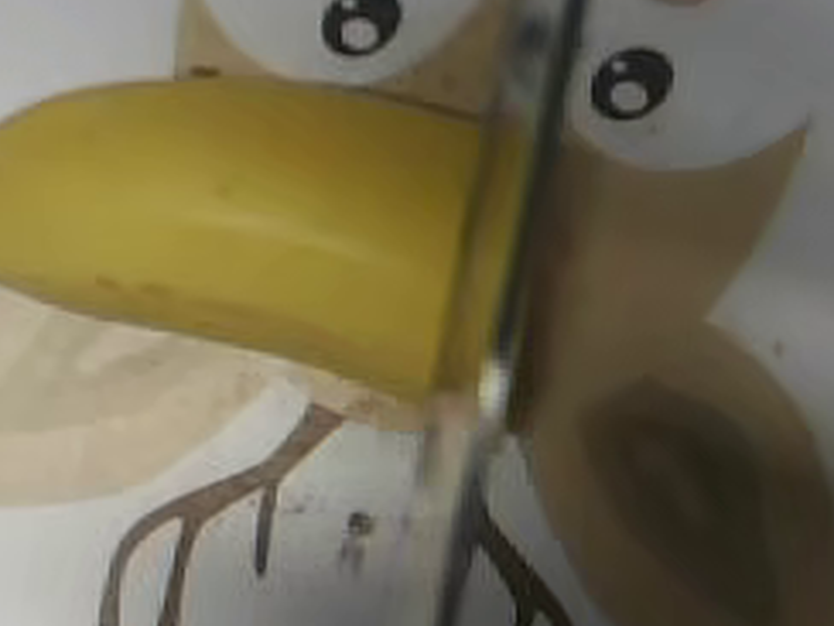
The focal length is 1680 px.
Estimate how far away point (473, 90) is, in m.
0.230
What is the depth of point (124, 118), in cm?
20.8
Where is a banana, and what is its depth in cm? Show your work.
Position in the image: (281, 220)
Endpoints: (170, 330), (237, 79)
Apparent span = sqrt((237 - 170)^2 + (330 - 79)^2) = 260 px
Real span ≈ 3.2 cm
Distance = focal length * real span / apparent span = 1680 * 3.2 / 260 = 20.7 cm
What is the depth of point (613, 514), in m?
0.231
